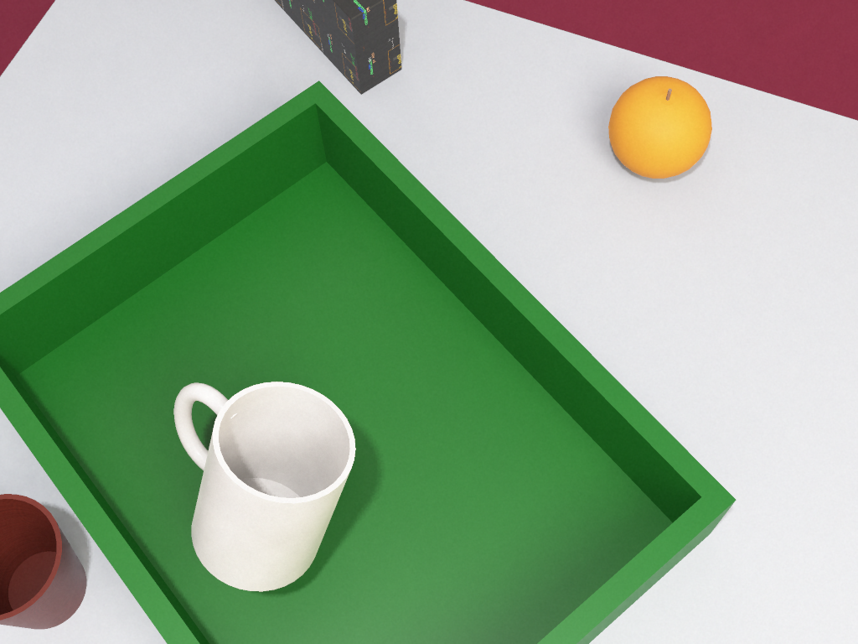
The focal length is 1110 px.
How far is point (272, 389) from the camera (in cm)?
60.1
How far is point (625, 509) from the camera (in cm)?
71.5
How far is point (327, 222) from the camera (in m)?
0.815
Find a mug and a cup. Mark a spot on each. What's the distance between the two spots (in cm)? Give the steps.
Mug: pixel (271, 460), depth ≈ 65.6 cm
Cup: pixel (34, 567), depth ≈ 70.8 cm
Offset across the image ≈ 17.5 cm
Depth offset = 70.8 - 65.6 = 5.2 cm
Straight-line distance = √(offset across the image² + depth offset²) = √(17.5² + 5.2²) = 18.3 cm
